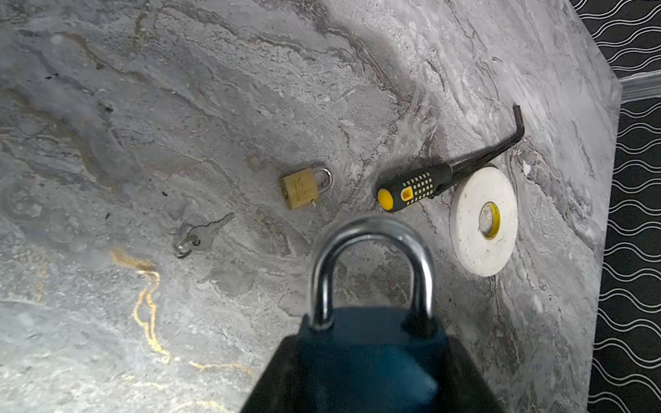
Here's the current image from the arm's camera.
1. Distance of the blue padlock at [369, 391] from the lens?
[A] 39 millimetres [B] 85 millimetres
B
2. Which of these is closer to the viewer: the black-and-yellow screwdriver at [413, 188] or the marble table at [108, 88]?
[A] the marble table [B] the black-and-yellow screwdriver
A
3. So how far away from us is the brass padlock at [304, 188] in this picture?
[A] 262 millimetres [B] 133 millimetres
A
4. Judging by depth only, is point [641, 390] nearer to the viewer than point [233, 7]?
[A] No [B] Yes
A
